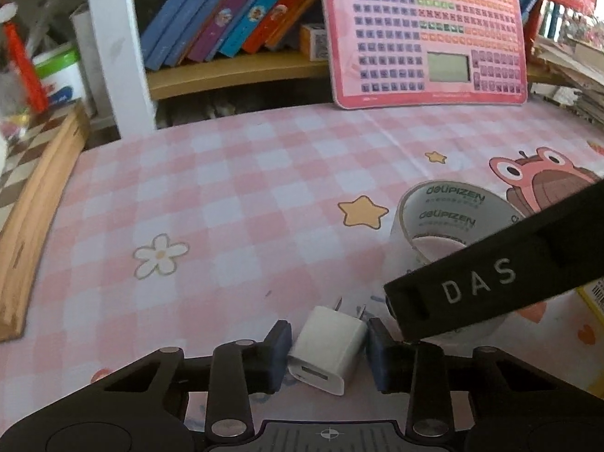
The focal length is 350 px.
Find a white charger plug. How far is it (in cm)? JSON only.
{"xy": [328, 354], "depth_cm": 13.0}
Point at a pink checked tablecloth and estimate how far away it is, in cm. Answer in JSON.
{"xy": [238, 203], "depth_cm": 24.2}
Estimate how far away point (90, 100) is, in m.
0.323
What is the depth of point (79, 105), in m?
0.289
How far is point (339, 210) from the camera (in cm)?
24.2
